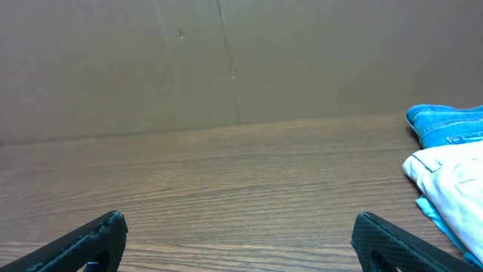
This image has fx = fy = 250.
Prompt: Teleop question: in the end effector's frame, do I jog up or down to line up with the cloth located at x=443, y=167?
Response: down

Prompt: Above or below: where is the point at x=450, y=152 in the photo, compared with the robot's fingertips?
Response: above

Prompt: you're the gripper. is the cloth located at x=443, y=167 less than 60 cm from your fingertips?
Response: yes

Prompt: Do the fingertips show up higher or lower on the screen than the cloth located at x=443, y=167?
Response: lower

